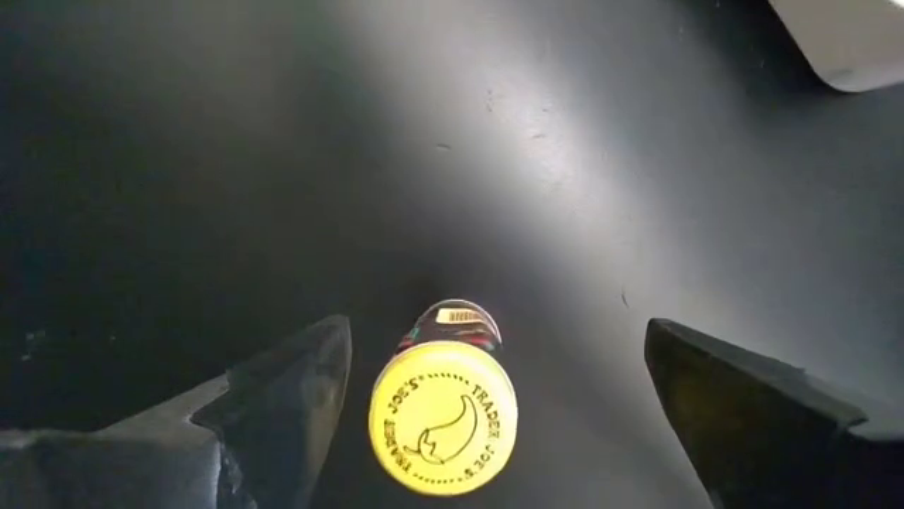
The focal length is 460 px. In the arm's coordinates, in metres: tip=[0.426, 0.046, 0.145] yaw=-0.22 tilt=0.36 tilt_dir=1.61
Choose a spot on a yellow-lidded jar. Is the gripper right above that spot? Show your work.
Yellow-lidded jar: pixel (441, 414)
Where the gripper would land: (505, 288)
Error right in the picture: about -0.019 m
Error up in the picture: about -0.032 m
Picture right, in the arm's axes = (cos(yaw), sin(yaw)) = (cos(-0.22), sin(-0.22)) = (0.976, -0.218)
Picture up, in the arm's axes = (-sin(yaw), cos(yaw)) = (0.218, 0.976)
Move = error right * picture right + error up * picture up = -0.019 * (0.976, -0.218) + (-0.032) * (0.218, 0.976) = (-0.026, -0.027) m
Target = tip + move = (0.426, 0.046) + (-0.026, -0.027) = (0.400, 0.019) m
Length of the move = sqrt((-0.026)^2 + (-0.027)^2) = 0.037 m
Lined up (within 0.02 m)? 0.037 >= 0.02, so no
